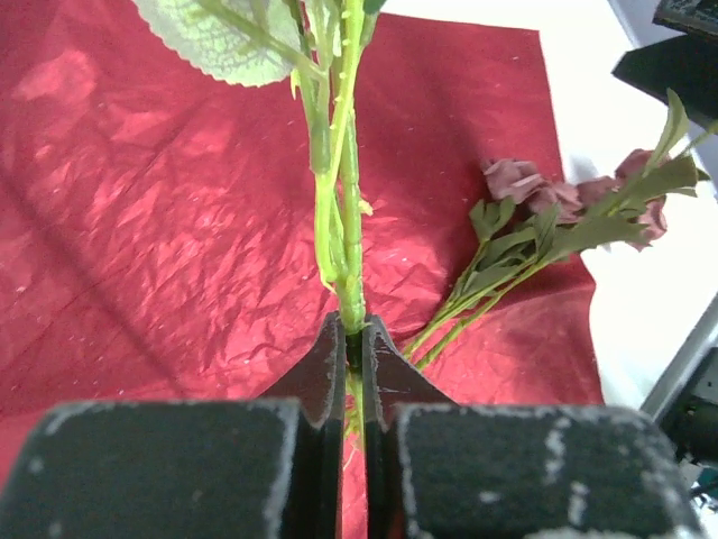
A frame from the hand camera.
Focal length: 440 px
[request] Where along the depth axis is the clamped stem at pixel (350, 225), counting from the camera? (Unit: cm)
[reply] About 10.9 cm
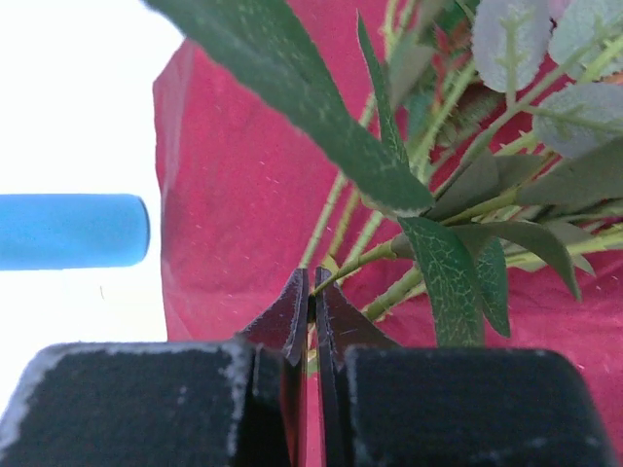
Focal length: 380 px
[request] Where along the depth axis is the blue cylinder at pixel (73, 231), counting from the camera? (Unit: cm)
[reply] About 42.7 cm
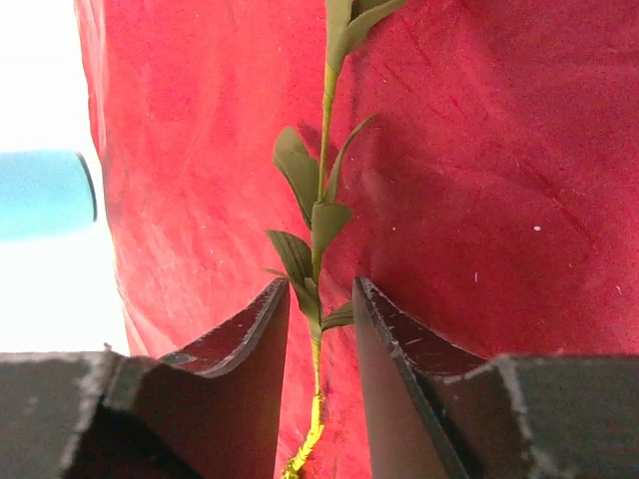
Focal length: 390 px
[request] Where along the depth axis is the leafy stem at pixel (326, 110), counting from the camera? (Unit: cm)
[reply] About 13.0 cm
